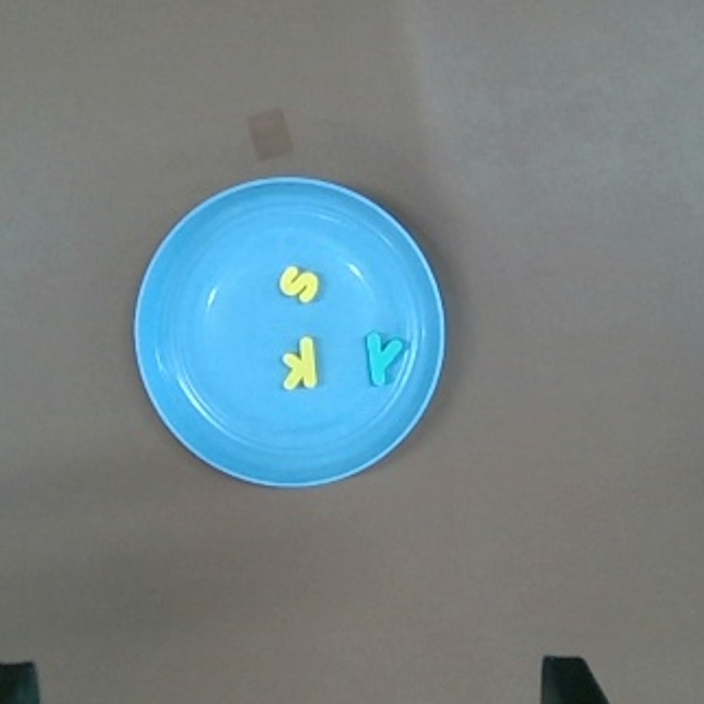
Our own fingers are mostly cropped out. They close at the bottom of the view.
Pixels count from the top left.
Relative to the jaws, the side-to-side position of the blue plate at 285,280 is 3.1 cm left.
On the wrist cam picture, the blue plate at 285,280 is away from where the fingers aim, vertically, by 7.6 cm up.
